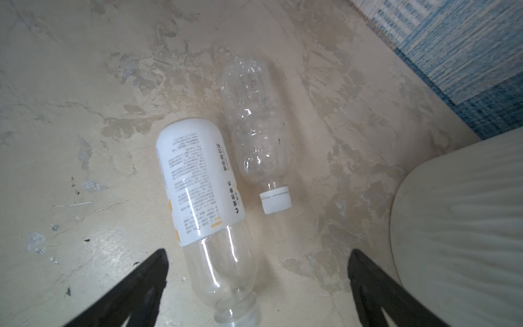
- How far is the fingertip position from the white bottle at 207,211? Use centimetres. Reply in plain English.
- The white bottle at 207,211 is 7.3 centimetres away.
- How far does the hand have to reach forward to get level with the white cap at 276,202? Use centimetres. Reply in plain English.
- Roughly 8.3 centimetres.
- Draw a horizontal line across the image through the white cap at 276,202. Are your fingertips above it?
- No.
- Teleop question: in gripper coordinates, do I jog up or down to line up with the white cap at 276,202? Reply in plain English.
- It's down in the gripper's frame.
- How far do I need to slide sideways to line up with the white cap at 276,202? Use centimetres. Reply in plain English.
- My estimate is 1.7 centimetres right.
